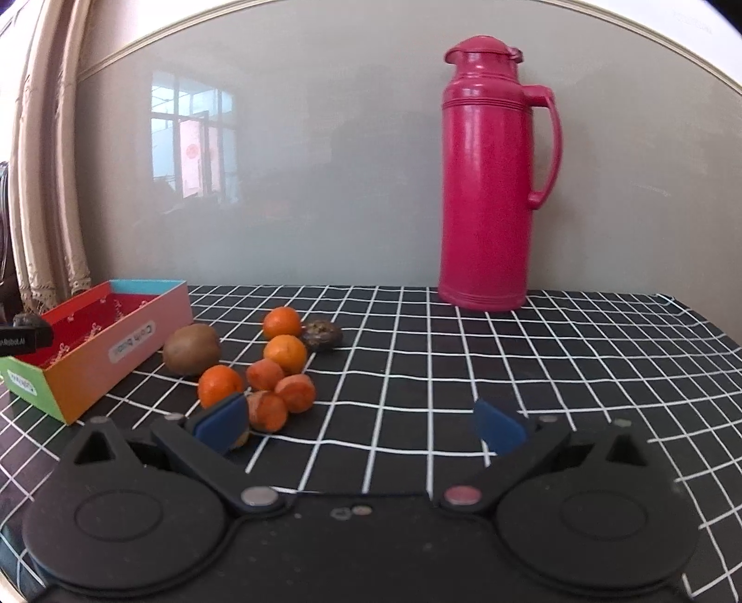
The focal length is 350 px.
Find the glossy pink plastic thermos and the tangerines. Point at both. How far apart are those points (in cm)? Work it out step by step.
Glossy pink plastic thermos: at (491, 185), depth: about 40.1 cm
Tangerines: at (284, 353), depth: about 29.6 cm
Gap across the image: about 30.7 cm
Depth gap = 40.1 - 29.6 = 10.5 cm
Straight-line distance = sqrt(gap across the image^2 + depth gap^2) = sqrt(30.7^2 + 10.5^2) = 32.4 cm
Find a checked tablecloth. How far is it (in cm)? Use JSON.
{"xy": [463, 352], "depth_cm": 35.3}
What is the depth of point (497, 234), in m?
0.421
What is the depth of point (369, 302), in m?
0.492
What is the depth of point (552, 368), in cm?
31.4
